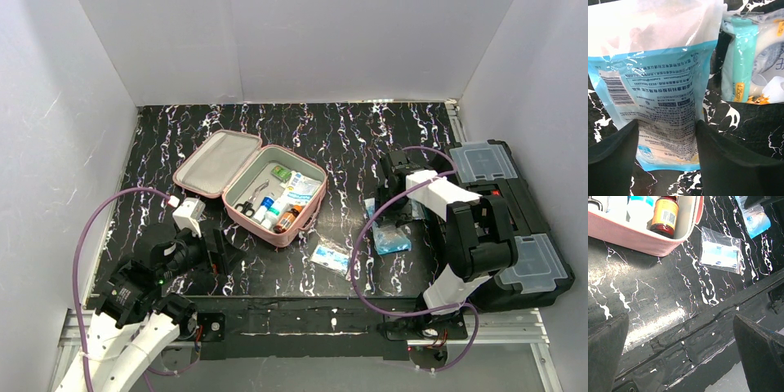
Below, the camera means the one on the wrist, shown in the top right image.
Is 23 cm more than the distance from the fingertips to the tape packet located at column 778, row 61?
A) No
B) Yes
B
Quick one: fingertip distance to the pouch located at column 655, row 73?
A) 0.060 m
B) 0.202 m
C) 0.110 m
A
